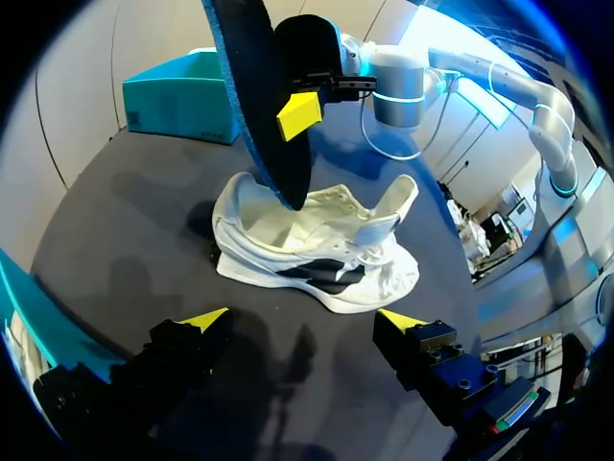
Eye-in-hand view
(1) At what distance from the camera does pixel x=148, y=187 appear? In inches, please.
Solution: 10.2 in
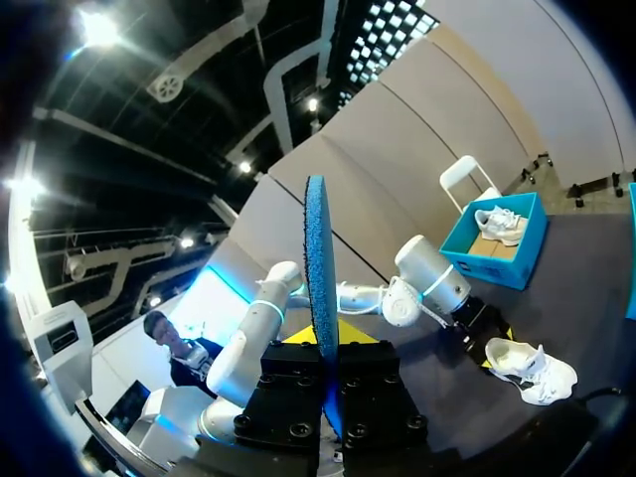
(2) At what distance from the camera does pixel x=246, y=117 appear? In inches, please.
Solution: 165.9 in
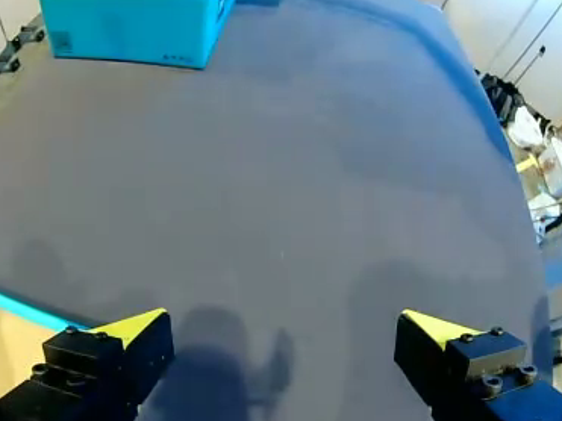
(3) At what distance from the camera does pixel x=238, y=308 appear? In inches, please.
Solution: 12.8 in
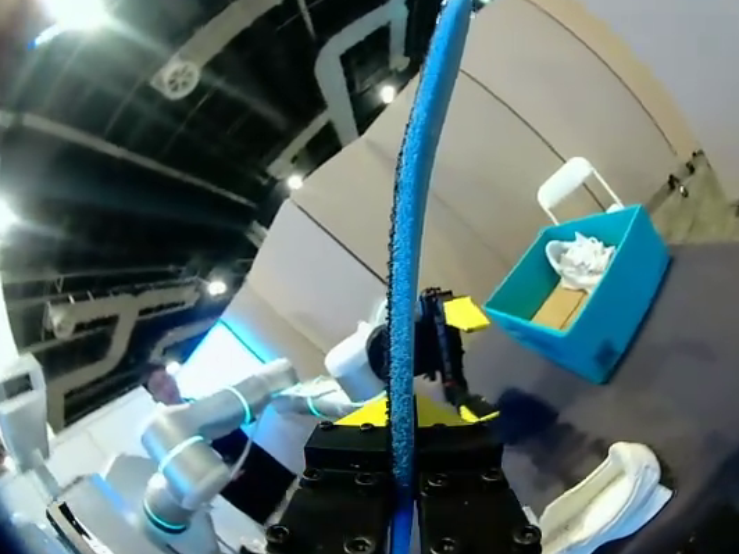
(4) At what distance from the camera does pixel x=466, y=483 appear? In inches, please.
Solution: 2.4 in
